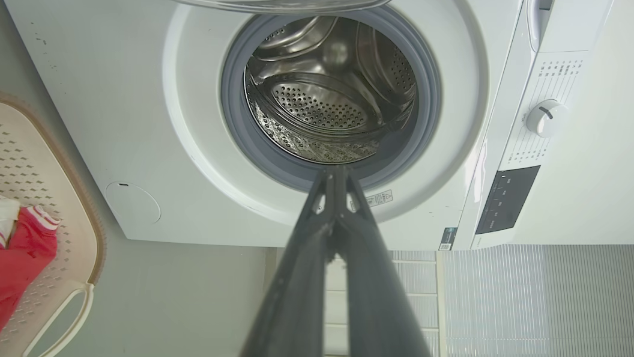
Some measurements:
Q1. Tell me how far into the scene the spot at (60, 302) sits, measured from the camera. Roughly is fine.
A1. about 17 inches

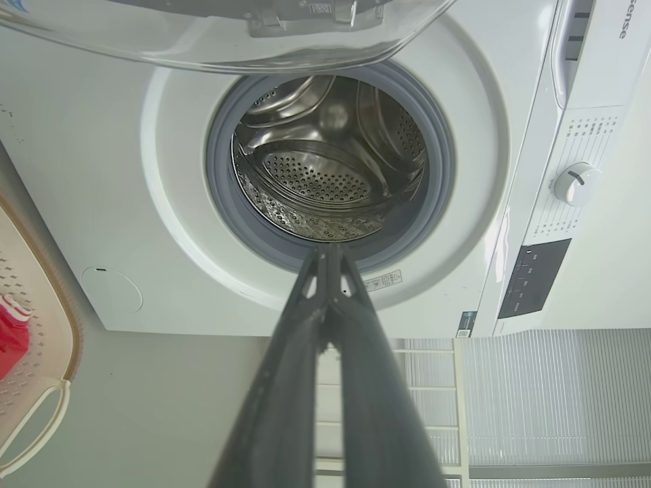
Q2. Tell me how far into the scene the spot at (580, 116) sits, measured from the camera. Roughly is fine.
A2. about 15 inches

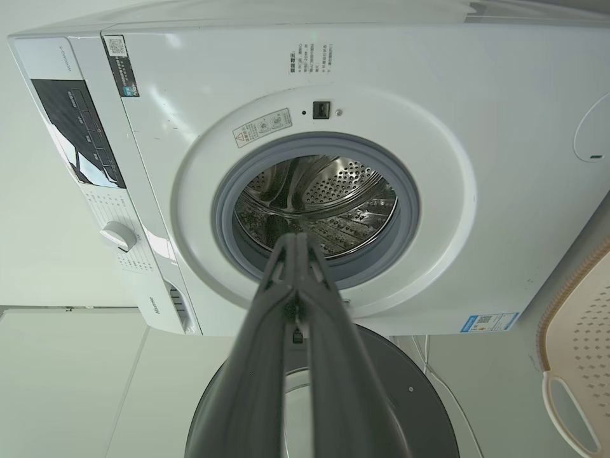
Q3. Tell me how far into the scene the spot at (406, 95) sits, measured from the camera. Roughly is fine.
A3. about 15 inches

